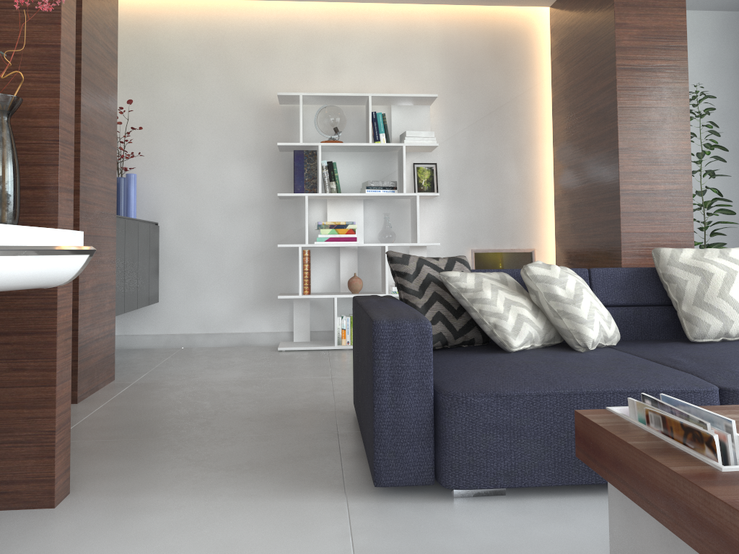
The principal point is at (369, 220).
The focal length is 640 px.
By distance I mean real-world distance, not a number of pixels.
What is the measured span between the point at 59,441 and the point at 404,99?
345 centimetres

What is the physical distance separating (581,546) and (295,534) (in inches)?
26.7

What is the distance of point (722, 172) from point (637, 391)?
151 inches

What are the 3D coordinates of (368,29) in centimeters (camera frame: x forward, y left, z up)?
(490, 1, 147)

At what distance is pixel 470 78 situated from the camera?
495cm

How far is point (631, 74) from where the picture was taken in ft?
12.6

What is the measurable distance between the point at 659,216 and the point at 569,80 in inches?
49.4

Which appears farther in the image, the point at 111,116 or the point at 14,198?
the point at 14,198

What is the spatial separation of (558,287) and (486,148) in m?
2.66

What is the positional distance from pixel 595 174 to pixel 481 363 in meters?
2.43

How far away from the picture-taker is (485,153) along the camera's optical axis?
493 cm

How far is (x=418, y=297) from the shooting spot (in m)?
2.44

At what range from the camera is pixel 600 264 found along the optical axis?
4045 millimetres

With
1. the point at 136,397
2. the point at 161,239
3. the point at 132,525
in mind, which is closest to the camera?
the point at 132,525

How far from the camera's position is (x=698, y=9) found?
4.97 metres

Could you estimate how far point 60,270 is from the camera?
52.6 inches

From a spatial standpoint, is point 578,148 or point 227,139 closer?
point 578,148

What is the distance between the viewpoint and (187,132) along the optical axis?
4.74m

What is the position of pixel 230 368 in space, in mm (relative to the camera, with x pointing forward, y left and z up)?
(3811, 831, -886)

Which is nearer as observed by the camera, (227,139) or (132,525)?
(132,525)

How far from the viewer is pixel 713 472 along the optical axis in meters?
1.00

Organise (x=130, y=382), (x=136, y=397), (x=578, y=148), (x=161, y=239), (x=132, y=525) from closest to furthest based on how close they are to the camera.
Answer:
(x=132, y=525)
(x=136, y=397)
(x=130, y=382)
(x=578, y=148)
(x=161, y=239)

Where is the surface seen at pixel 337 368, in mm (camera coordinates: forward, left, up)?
(3753, 189, -877)
